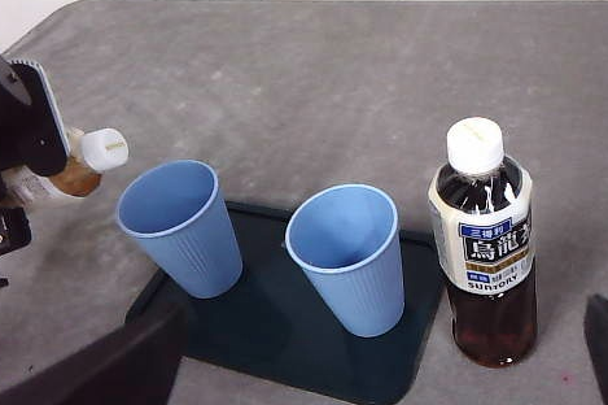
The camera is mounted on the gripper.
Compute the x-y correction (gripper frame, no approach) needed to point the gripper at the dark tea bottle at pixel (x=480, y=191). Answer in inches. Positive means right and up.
[2.1, -2.1]
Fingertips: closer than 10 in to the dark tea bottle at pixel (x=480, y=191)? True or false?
true
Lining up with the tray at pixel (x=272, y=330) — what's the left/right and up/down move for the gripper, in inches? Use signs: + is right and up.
[-3.7, -9.0]
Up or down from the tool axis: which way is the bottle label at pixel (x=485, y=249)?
down
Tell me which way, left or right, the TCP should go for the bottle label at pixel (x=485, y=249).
right
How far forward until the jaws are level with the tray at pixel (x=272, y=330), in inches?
12.2
